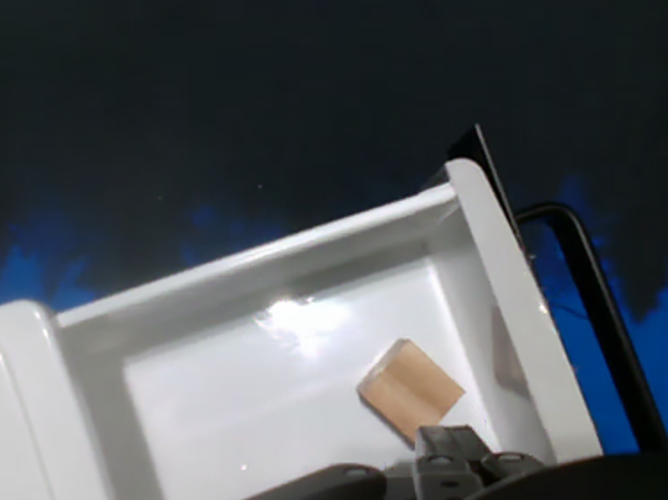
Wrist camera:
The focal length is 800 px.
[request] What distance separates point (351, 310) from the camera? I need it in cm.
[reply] Approx. 34.6 cm.
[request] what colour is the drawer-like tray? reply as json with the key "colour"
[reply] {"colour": "white"}
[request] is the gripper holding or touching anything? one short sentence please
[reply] the gripper is right by the wooden block, but it's not clear whether it's touching it.
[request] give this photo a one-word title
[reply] drawer
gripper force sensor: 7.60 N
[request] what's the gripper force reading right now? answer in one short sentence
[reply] the gripper force sensor reads 7.60 N.
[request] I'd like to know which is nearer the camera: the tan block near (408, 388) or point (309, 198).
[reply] The tan block near (408, 388).
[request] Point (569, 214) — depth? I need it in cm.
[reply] Approx. 29.4 cm.
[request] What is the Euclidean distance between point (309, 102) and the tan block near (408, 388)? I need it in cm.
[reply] Approx. 20.6 cm.
